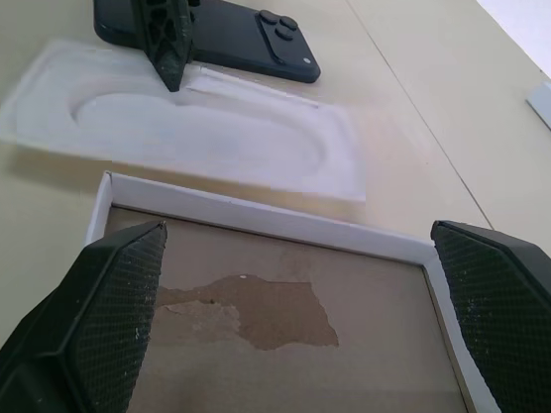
What depth would a depth sensor at the camera report for the point at (296, 58)? Roughly is fine. Tell me briefly. Looks like 12 inches.
What depth would a depth sensor at the camera report for the point at (494, 364)? Roughly is fine. Tell me briefly. Looks like 3 inches.
What depth would a depth sensor at the camera report for the point at (134, 32)? Roughly is fine. Tell me briefly. Looks like 9 inches.
